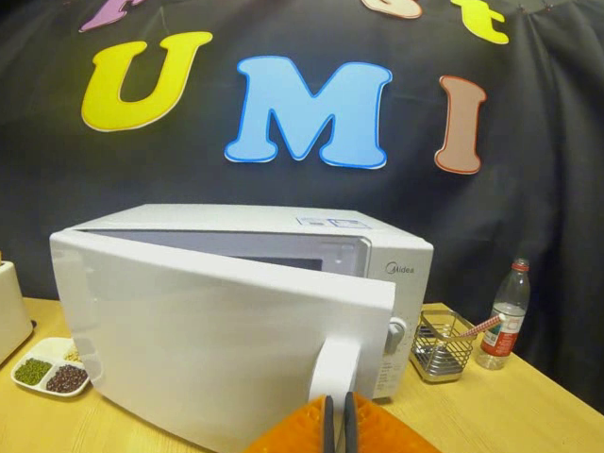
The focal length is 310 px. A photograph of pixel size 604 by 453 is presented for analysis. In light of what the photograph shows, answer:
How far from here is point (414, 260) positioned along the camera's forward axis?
11.61 inches

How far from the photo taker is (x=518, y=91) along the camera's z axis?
640mm

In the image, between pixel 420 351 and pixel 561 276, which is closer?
pixel 420 351

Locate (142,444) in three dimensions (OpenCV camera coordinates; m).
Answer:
(-0.188, 0.256, 0.218)

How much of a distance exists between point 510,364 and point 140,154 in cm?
87.9

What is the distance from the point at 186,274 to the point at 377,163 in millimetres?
565

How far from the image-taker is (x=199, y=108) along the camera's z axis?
603mm

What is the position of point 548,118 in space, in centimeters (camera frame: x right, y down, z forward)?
(67.8, -40.4, 62.6)

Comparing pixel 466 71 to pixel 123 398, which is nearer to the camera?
pixel 123 398

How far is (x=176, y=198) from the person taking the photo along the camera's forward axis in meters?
0.621

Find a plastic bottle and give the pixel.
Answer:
[505,315]

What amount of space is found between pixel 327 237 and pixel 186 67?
1.970 ft

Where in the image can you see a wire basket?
[441, 346]

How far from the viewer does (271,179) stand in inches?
25.19

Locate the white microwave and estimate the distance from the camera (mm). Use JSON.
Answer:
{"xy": [384, 249], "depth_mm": 289}

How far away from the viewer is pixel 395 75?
2.046 ft

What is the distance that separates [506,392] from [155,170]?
0.807 m

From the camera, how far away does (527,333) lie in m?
0.645

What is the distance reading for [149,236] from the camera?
0.908ft

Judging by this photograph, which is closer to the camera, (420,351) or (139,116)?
(420,351)
